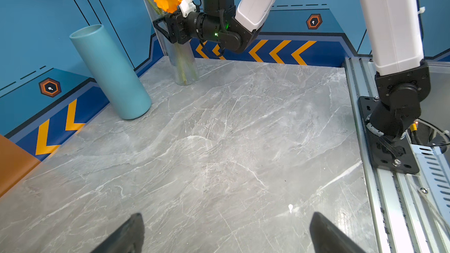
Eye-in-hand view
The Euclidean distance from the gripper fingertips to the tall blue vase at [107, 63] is 17 inches.
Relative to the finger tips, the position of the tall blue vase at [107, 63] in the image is higher.
